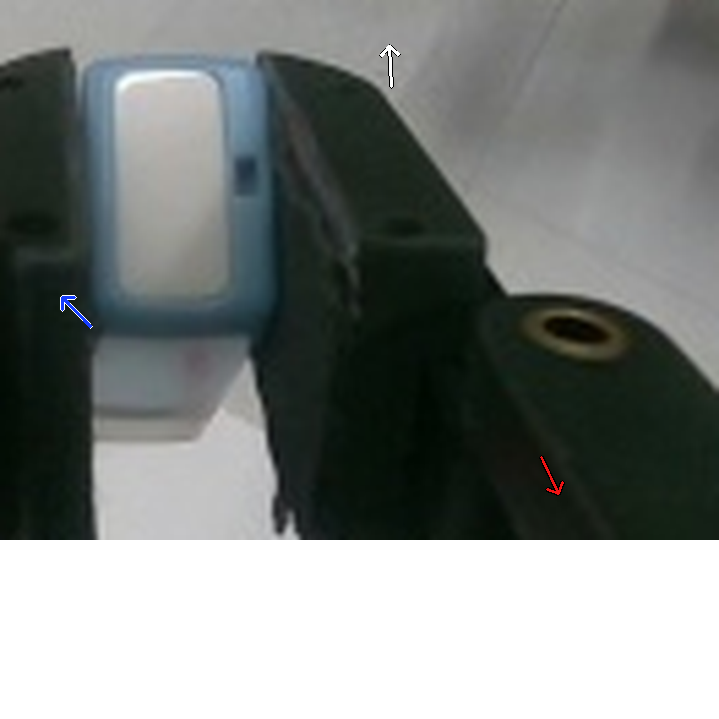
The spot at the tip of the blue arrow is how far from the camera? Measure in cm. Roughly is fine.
It's roughly 8 centimeters from the lens.
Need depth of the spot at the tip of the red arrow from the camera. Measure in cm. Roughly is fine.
Roughly 7 centimeters from the viewpoint.
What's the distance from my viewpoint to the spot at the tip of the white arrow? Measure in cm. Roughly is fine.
It's about 35 centimeters away.
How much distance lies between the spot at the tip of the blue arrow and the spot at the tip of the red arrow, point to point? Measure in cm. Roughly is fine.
approx 4 centimeters
